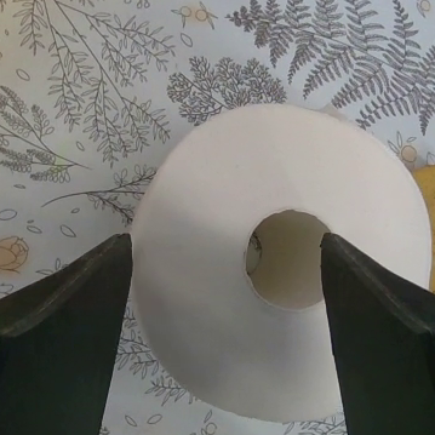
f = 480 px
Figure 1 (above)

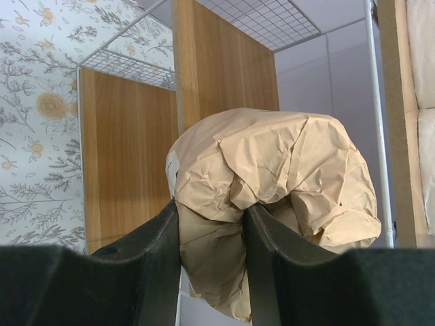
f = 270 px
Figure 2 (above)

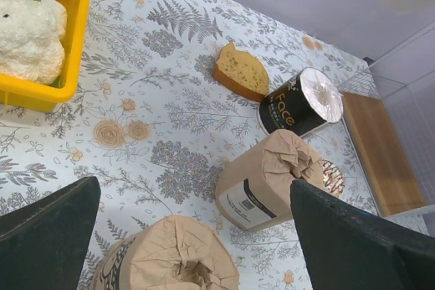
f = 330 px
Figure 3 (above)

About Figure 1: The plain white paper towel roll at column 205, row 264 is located 0.4 inches from the end effector's fingertips.
